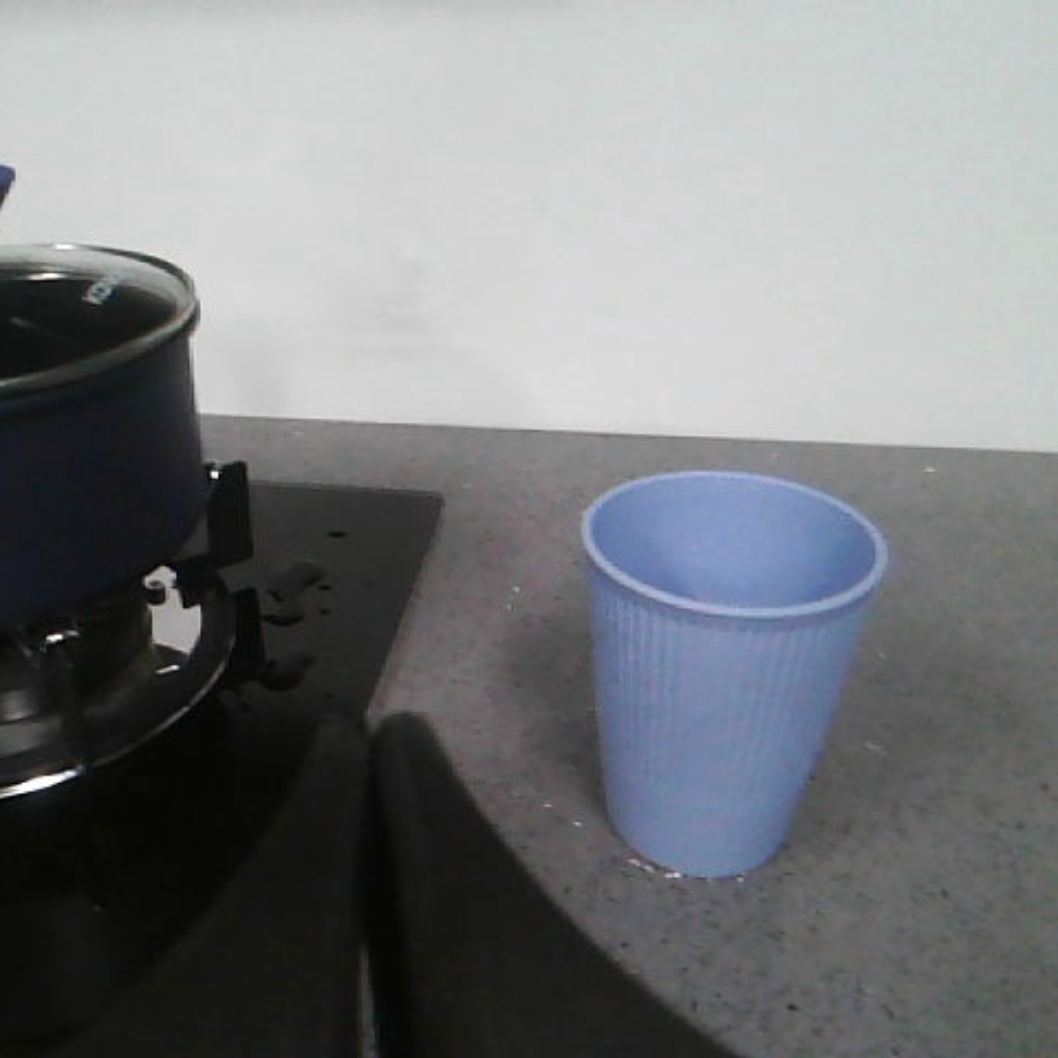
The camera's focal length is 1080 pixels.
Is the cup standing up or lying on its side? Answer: The cup is standing upright with its open end facing up.
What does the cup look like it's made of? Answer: It appears to be made of plastic.
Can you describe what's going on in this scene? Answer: A light blue ribbed cup stands on a speckled grey countertop beside a black gas stove. A dark pot sits on the burner at the left, with a plain white wall behind. The dark tips of a gripper reach in from the bottom of the view.
Judging by the image, how wide do you think the ribbed blue cup seen at (728,664) is? Answer: 6.8 cm
